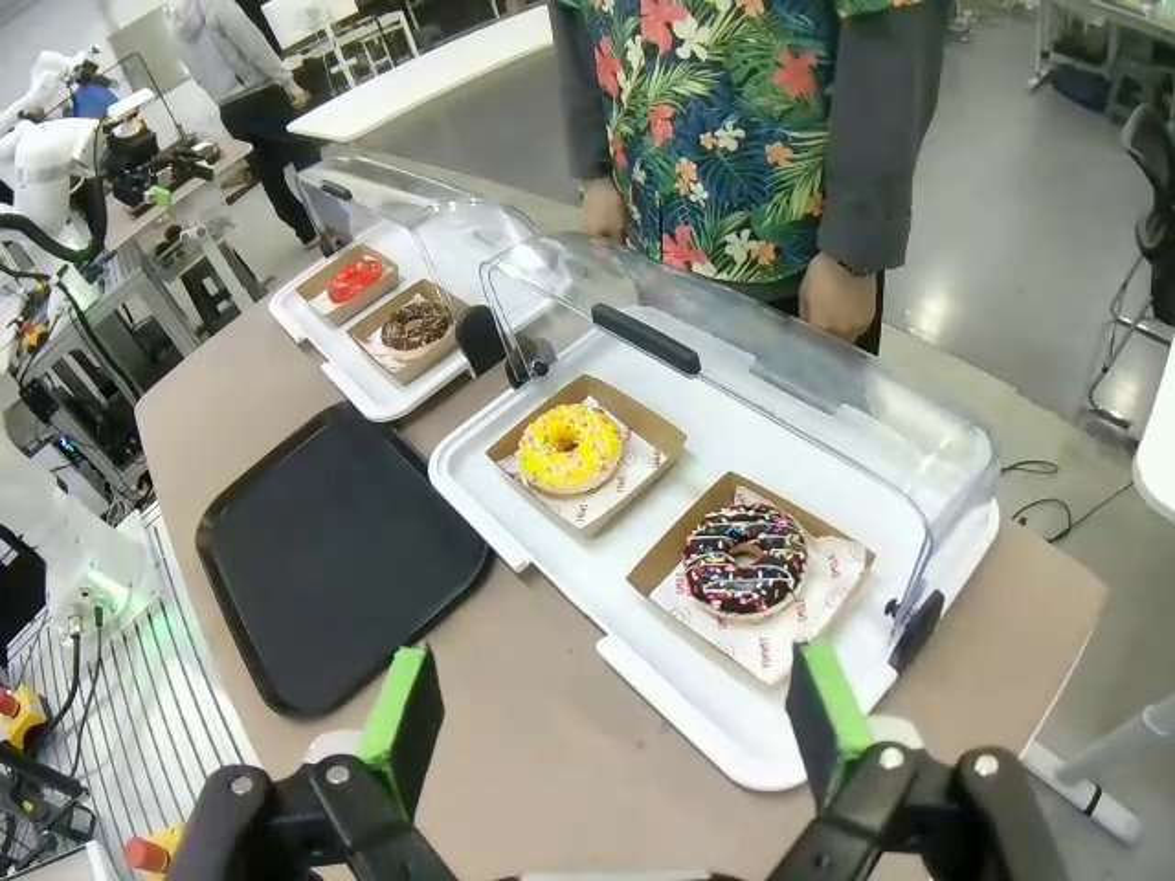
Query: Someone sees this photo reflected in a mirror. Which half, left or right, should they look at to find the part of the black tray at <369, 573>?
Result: right
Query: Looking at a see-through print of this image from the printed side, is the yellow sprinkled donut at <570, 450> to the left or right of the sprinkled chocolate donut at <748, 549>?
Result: left
